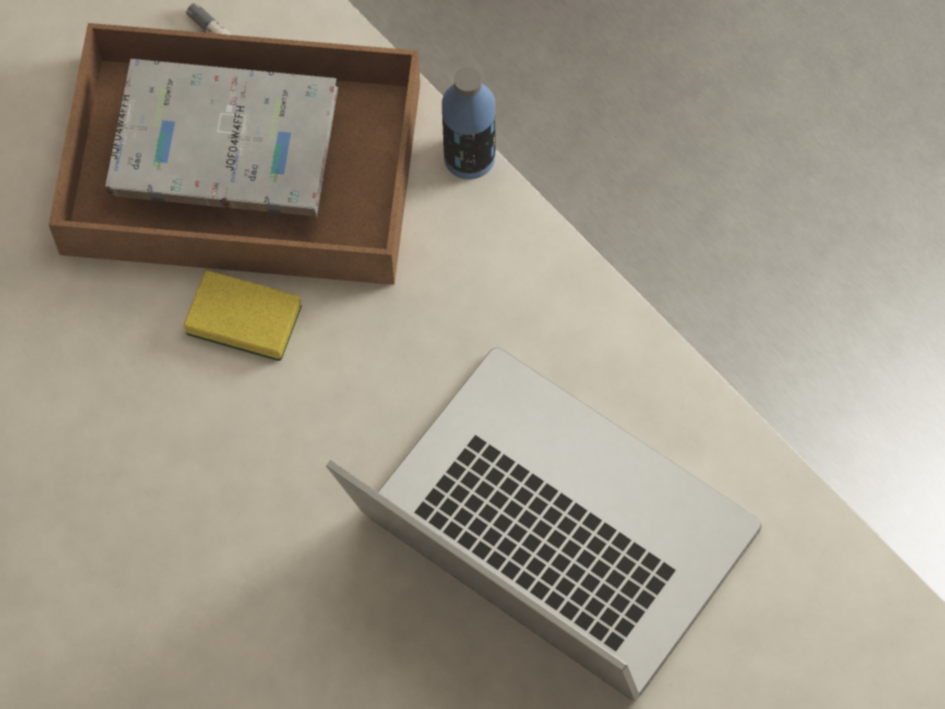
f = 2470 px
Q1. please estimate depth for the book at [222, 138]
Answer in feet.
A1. Maybe 9.1ft.

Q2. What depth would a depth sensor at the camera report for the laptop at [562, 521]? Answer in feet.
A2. 8.6ft or so.

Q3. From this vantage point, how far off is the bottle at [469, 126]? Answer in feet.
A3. I'd say 8.9ft.

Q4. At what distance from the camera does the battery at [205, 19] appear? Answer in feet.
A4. It's 9.5ft away.

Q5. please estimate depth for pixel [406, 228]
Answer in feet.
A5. About 9.2ft.

